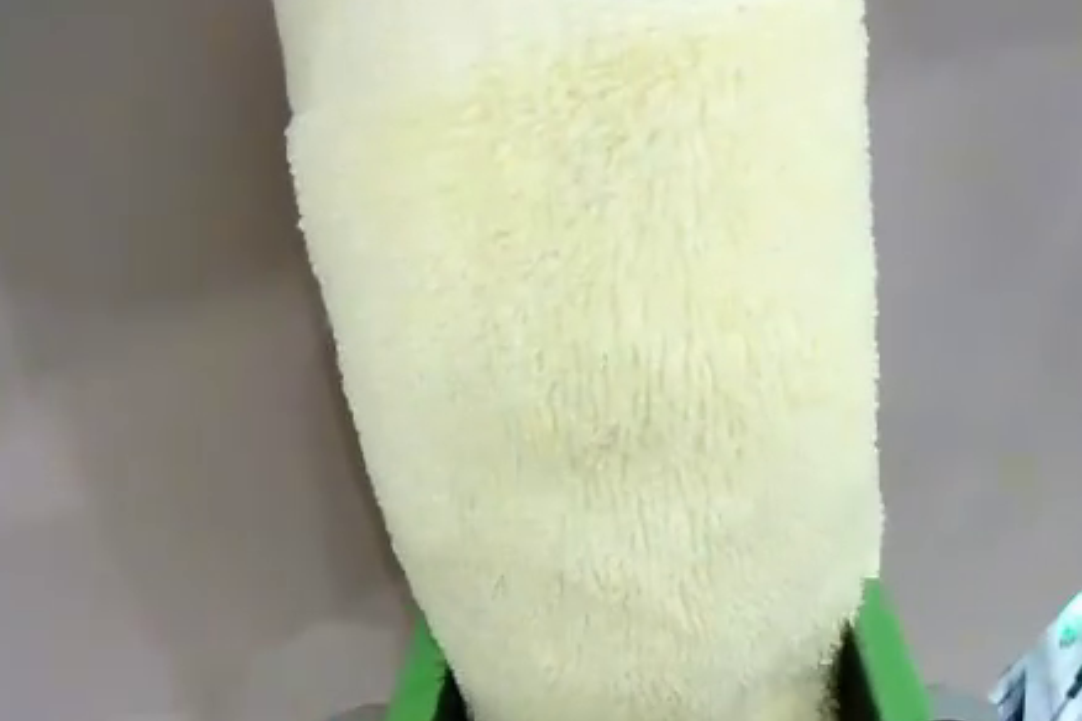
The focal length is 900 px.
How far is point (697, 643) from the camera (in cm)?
11.6
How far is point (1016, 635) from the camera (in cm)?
31.2
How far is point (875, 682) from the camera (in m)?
0.117
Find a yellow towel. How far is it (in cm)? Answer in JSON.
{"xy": [574, 40], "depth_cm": 9.1}
